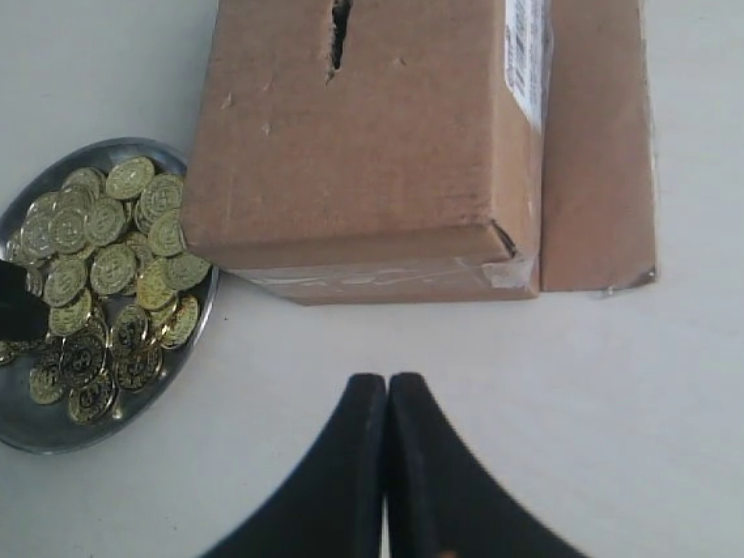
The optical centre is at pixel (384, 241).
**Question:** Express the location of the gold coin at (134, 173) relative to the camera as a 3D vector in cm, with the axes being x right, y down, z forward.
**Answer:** (-16.5, -4.6, 42.9)

